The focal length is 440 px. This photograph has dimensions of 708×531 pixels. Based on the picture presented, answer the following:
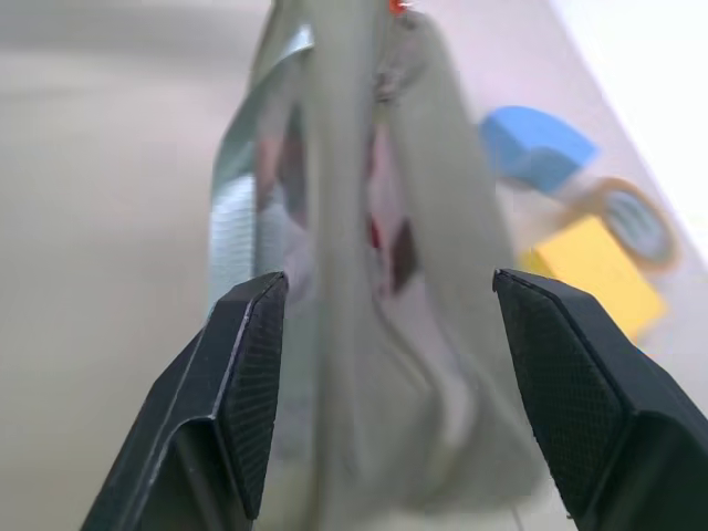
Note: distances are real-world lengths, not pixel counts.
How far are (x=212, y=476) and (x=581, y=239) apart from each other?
385mm

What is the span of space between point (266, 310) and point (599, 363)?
5.5 cm

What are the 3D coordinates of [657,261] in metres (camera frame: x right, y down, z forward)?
(0.295, -0.003, 0.415)

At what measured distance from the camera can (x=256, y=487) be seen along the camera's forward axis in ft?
0.233

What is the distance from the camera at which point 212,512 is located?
6.2cm

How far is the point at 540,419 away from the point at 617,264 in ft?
1.170

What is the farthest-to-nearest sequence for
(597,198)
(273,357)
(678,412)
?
(597,198)
(273,357)
(678,412)

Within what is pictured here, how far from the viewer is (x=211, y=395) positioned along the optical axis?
0.060 m

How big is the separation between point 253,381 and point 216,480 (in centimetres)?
1.5

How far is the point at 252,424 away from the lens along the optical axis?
70mm

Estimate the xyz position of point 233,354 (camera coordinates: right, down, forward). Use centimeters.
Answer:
(-1.7, 1.4, 6.6)

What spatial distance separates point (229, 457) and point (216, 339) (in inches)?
0.70

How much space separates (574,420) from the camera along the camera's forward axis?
68 millimetres

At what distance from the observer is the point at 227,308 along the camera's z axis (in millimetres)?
76

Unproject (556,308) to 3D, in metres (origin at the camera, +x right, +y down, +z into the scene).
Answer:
(0.036, 0.008, 0.076)

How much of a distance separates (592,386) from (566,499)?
0.022m

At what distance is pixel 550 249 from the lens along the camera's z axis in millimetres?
356

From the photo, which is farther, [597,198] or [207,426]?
[597,198]

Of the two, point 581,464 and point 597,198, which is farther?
point 597,198

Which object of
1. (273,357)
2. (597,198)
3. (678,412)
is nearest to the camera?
(678,412)

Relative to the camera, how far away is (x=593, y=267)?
0.364m

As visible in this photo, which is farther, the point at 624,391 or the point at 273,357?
the point at 273,357

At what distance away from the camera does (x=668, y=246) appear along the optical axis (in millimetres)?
425
